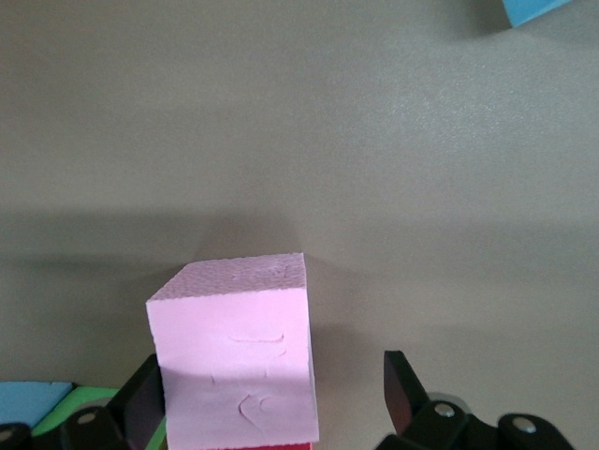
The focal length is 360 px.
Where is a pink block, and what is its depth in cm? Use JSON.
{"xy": [229, 323], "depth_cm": 12.8}
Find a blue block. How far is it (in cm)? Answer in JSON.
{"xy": [25, 400], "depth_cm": 18.2}
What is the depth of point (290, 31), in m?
0.170
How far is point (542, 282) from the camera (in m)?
0.191
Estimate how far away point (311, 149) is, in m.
0.179
